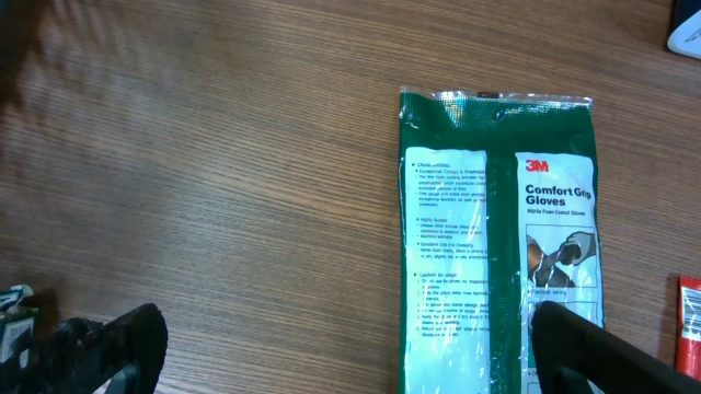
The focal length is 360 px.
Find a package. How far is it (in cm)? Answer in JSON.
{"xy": [500, 235], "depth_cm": 22.2}
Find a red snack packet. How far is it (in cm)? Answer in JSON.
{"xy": [685, 338], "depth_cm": 23.0}
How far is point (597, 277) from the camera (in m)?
0.226
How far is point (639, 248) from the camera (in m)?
0.241
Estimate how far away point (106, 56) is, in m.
0.240
